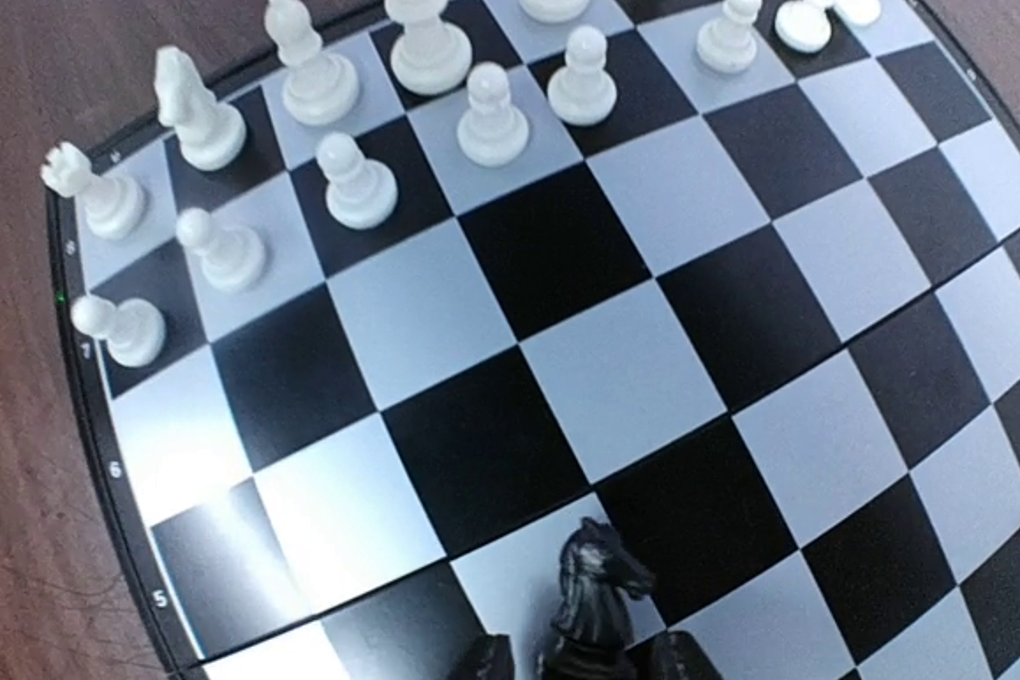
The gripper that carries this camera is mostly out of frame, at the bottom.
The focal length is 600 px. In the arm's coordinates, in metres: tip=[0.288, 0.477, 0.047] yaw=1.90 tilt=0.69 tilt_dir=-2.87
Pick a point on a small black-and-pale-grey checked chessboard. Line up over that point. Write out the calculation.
Small black-and-pale-grey checked chessboard: pixel (777, 321)
Spot straight below the gripper: (581, 662)
Error right in the image ≈ 0.043 m
Error up in the image ≈ 0.065 m
Image right, in the arm's axes = (cos(yaw), sin(yaw)) = (cos(1.90), sin(1.90)) = (-0.323, 0.946)
Image up, in the arm's axes = (-sin(yaw), cos(yaw)) = (-0.946, -0.323)
Move = error right × image right + error up × image up = 0.043 × (-0.323, 0.946) + 0.065 × (-0.946, -0.323) = (-0.075, 0.020) m
Goal = tip + move = (0.288, 0.477) + (-0.075, 0.020) = (0.213, 0.497) m
Length of the move = √((-0.075)² + 0.020²) = 0.078 m
Lined up before the move (within 0.02 m)? 0.078 ≥ 0.02, so no
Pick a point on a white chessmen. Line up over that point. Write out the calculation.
White chessmen: pixel (323, 83)
Spot straight below the gripper: (581, 662)
Error right in the image ≈ -0.058 m
Error up in the image ≈ 0.120 m
Image right, in the arm's axes = (cos(yaw), sin(yaw)) = (cos(1.90), sin(1.90)) = (-0.323, 0.946)
Image up, in the arm's axes = (-sin(yaw), cos(yaw)) = (-0.946, -0.323)
Move = error right × image right + error up × image up = -0.058 × (-0.323, 0.946) + 0.120 × (-0.946, -0.323) = (-0.095, -0.094) m
Goal = tip + move = (0.288, 0.477) + (-0.095, -0.094) = (0.193, 0.383) m
Length of the move = √((-0.095)² + (-0.094)²) = 0.134 m
Lined up before the move (within 0.02 m)? 0.134 ≥ 0.02, so no
